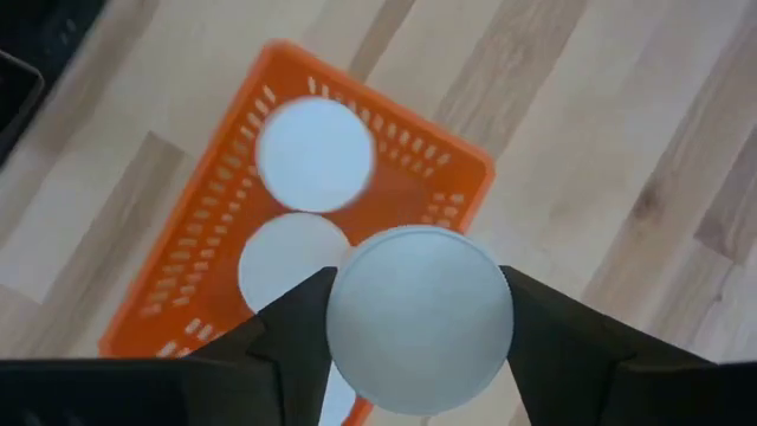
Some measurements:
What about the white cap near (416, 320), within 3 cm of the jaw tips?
yep
